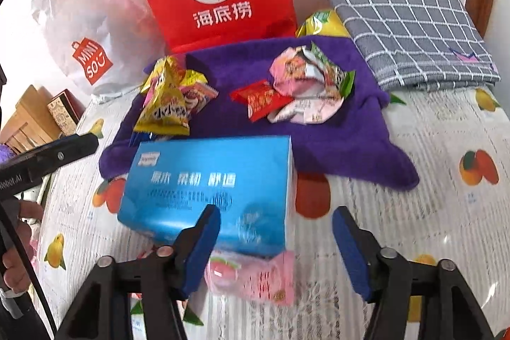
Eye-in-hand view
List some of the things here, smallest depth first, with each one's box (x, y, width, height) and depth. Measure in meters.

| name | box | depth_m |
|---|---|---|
| pink snack package | [205, 250, 90, 56] | 0.143 |
| blue tissue box | [118, 136, 178, 120] | 0.160 |
| purple towel | [99, 36, 320, 154] | 0.185 |
| pink snack package | [270, 47, 55, 51] | 0.203 |
| yellow snack bag | [134, 63, 56, 73] | 0.224 |
| pink snack packet | [268, 98, 76, 27] | 0.226 |
| red snack packet | [230, 80, 64, 42] | 0.241 |
| yellow snack bag | [140, 55, 46, 39] | 0.270 |
| pink snack packet | [179, 81, 39, 39] | 0.273 |
| yellow snack bag | [179, 70, 29, 17] | 0.294 |
| yellow snack bag | [296, 10, 54, 27] | 0.303 |

